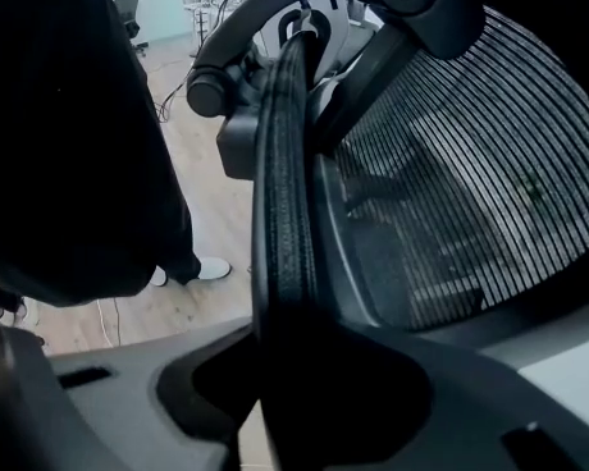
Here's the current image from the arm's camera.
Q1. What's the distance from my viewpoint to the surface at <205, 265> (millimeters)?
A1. That's 1045 mm.

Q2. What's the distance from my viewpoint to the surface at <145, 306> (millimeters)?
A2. That's 906 mm.

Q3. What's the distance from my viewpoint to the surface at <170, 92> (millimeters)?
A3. That's 1605 mm.

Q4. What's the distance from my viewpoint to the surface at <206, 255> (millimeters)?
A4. That's 1067 mm.

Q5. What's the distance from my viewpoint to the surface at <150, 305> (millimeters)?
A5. That's 914 mm.

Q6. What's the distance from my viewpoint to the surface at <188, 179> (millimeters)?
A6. That's 1236 mm.

